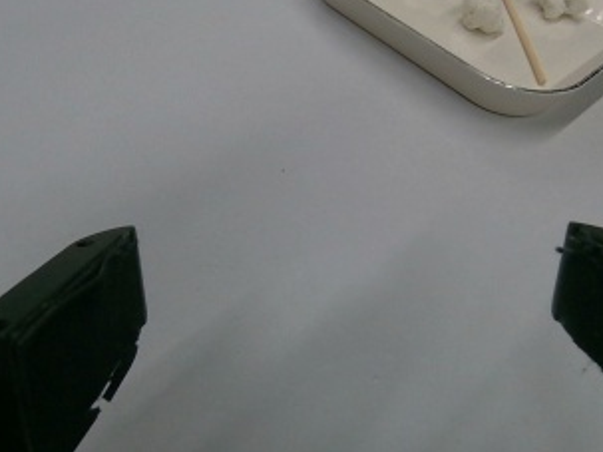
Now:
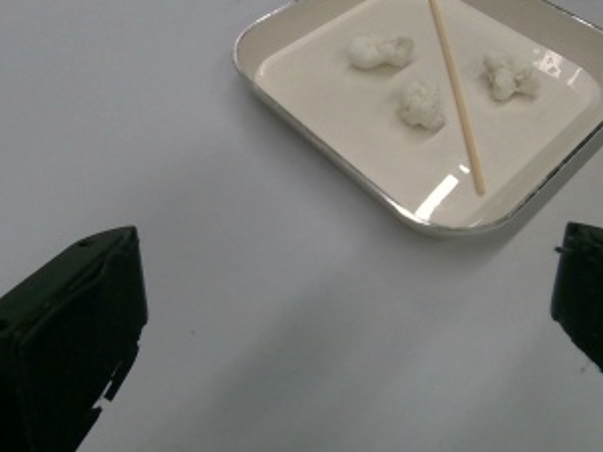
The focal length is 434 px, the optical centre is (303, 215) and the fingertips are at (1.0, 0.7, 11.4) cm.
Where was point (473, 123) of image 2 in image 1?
[529, 33]
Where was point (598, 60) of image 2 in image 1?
out of view
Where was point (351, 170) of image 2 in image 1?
[429, 44]
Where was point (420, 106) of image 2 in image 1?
[486, 7]
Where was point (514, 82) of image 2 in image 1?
[564, 2]
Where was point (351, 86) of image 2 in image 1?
out of view
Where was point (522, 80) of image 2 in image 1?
[572, 0]
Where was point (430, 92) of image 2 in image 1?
out of view
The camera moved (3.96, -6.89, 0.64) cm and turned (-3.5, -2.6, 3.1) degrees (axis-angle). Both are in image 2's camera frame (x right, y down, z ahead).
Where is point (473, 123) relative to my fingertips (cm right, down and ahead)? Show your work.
In image 1: (529, 33)
Lens distortion: small
With the camera's turn undone = (529, 33) rotated by (3.5, 2.6, -3.1) degrees = (550, -17)
Disparity in y = -17 - 123 = -140 px
Pixels from centre = -17 - 215 = -232 px
Depth = (focal length · move down - pixels from centre · move ahead) / disparity = (434 · (-6.89) - (-232) · 0.64) / (-140) = (-2990.26 - (-148.48)) / (-140) = -2841.78 / (-140) = 20.3 cm
Right of the camera = (x - centre x) · depth / focal length = (473 - 303) · 20.3 / 434 = 8.0 cm
Down from the camera = (y - centre y) · depth / focal length = (123 - 215) · 20.3 / 434 = -4.3 cm
Offset = (right, down, depth) - fingertips = (8.0, -4.3, 20.3) - (1.0, 0.7, 11.4) = (7.0, -5.0, 8.9) cm
Would the fingertips close on that exact spot? no
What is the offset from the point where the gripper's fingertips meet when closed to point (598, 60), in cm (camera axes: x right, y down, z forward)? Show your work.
In image 1: out of view, so can't triangulate
Depth by eye ≈ 21.3 cm
Right of the camera ≈ 14.7 cm
Down from the camera ≈ -7.7 cm
Offset = (right, down, depth) - fingertips = (14.7, -7.7, 21.3) - (1.0, 0.7, 11.4) = (13.7, -8.4, 9.9) cm
Would the fingertips close on that exact spot? no
